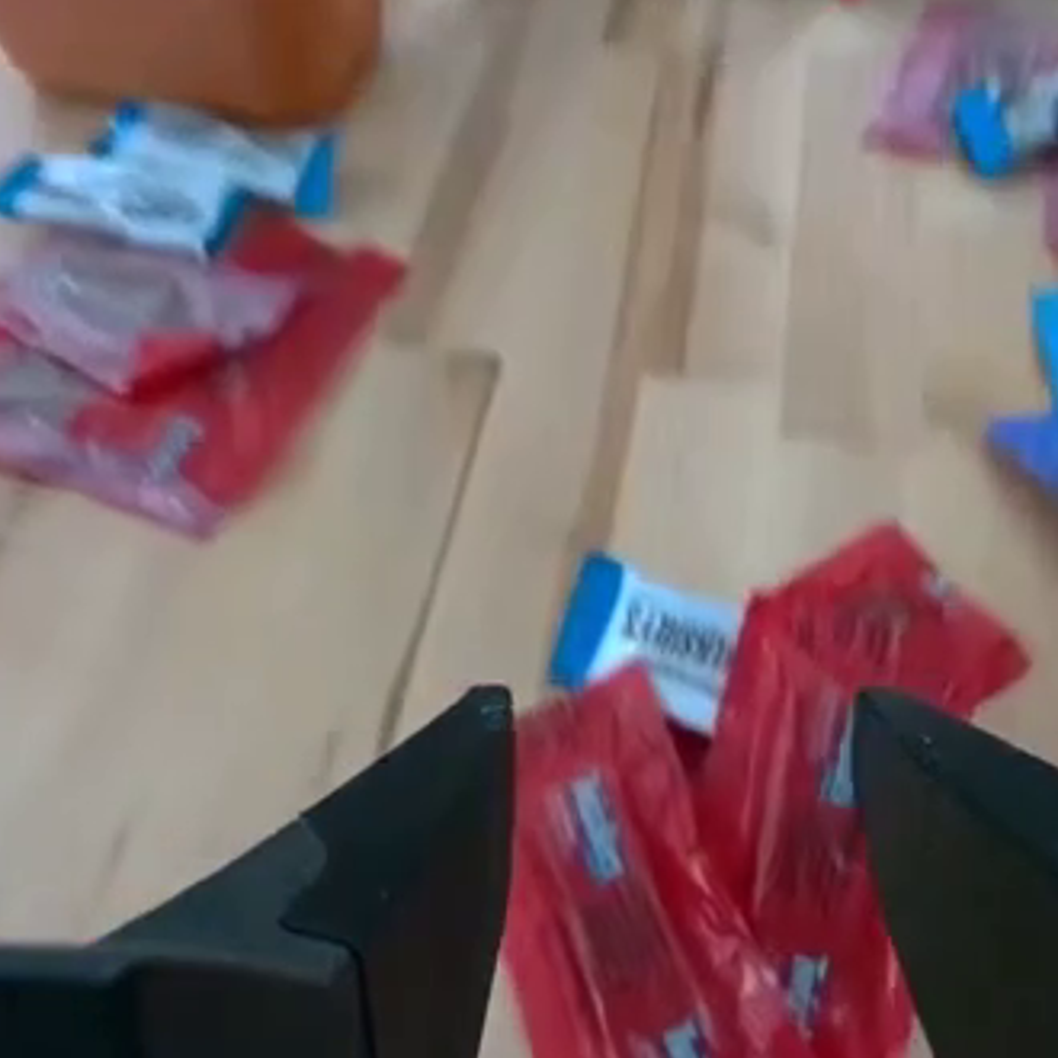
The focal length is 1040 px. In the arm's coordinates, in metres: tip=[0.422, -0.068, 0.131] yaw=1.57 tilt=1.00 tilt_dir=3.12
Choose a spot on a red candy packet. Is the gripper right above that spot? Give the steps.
Red candy packet: at (652, 998)
Where the gripper would land: (627, 1020)
Error right in the image ≈ 0.005 m
Error up in the image ≈ 0.004 m
Image right, in the arm's axes = (cos(yaw), sin(yaw)) = (cos(1.57), sin(1.57)) = (0.001, 1.000)
Image up, in the arm's axes = (-sin(yaw), cos(yaw)) = (-1.000, 0.001)
Move = error right · image right + error up · image up = 0.005 · (0.001, 1.000) + 0.004 · (-1.000, 0.001) = (-0.004, 0.005) m
New position = tip + move = (0.422, -0.068) + (-0.004, 0.005) = (0.418, -0.063) m
Distance to move = √((-0.004)² + 0.005²) = 0.006 m
Lined up (within 0.02 m)? 0.006 < 0.02, so yes
